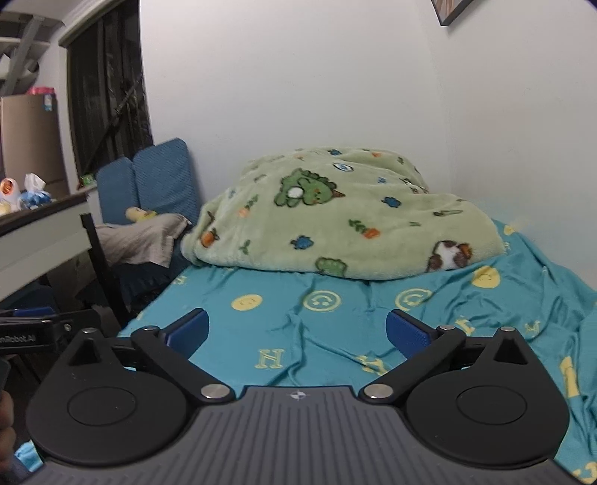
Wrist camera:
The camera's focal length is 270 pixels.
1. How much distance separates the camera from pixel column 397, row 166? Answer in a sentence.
I'd estimate 104.0 cm.
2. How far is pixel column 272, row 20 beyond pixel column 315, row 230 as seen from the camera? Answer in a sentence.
My estimate is 33.5 cm.
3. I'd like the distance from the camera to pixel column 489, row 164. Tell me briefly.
Maybe 74.7 cm.
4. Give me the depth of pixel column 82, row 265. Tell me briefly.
Roughly 94.1 cm.
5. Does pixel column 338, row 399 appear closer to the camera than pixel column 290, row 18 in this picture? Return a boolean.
True
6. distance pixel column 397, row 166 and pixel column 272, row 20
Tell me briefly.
Estimated: 91.7 cm.
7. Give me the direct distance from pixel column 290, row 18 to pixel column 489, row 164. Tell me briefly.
About 107.9 cm, straight-line.
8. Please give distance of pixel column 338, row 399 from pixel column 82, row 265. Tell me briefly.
About 129.9 cm.
